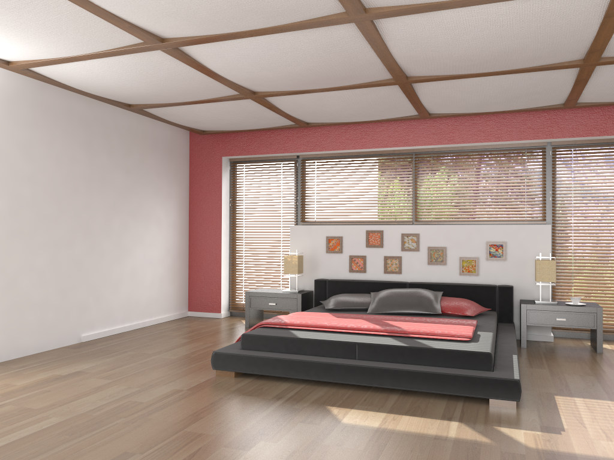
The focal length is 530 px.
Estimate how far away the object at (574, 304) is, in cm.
510.2
